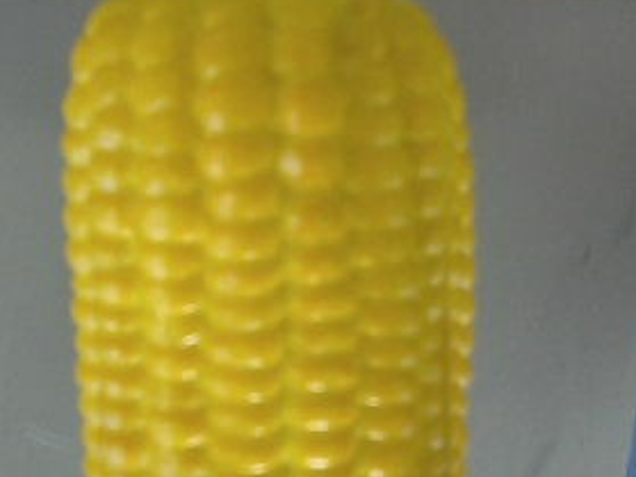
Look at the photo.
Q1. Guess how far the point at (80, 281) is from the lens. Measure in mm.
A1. 124 millimetres

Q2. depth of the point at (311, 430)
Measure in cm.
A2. 12 centimetres

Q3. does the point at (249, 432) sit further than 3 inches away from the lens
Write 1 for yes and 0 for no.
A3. 1

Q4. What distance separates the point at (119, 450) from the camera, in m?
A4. 0.12 metres

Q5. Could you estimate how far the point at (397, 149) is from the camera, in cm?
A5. 12 centimetres

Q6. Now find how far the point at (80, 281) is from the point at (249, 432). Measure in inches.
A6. 1 inch

